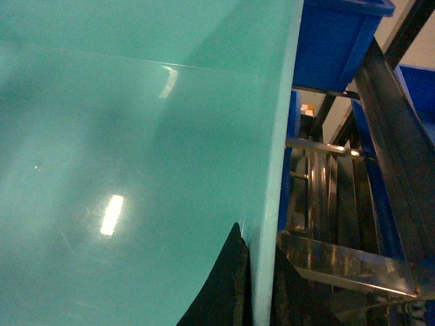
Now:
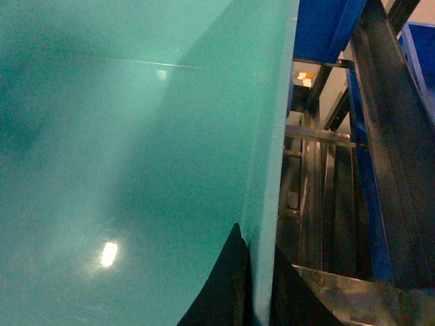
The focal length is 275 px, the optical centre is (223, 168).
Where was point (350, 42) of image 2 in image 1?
[354, 78]
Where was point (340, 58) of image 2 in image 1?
[346, 90]
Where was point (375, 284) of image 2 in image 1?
[389, 259]
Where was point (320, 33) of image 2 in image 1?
[328, 70]
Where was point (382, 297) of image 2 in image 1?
[396, 270]
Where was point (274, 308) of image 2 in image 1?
on the gripper
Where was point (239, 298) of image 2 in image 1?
on the gripper
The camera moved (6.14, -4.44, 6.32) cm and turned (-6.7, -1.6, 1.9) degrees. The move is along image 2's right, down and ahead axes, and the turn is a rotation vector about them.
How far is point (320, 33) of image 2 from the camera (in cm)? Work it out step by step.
In image 1: (328, 70)
Lens distortion: small
Without the rotation = (328, 70) rotated by (6.7, 1.6, -1.9) degrees = (339, 27)
Shift in x = 339 - 320 = 19 px
Pixels from centre = 339 - 223 = 116 px
Depth = (focal length * move right - pixels from centre * move ahead) / shift = (275 * 6.14 - 116 * 6.32) / 19 = (1688.5 - 733.12) / 19 = 955.38 / 19 = 50.3 cm
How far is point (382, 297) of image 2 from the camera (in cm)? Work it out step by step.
In image 1: (396, 270)
Lens distortion: small
Without the rotation = (396, 270) rotated by (6.7, 1.6, -1.9) degrees = (403, 231)
Shift in y = 231 - 297 = -66 px
Pixels from centre = 231 - 168 = 63 px
Depth = (focal length * move down - pixels from centre * move ahead) / shift = (275 * (-4.44) - 63 * 6.32) / (-66) = (-1221 - 398.16) / (-66) = -1619.16 / (-66) = 24.5 cm
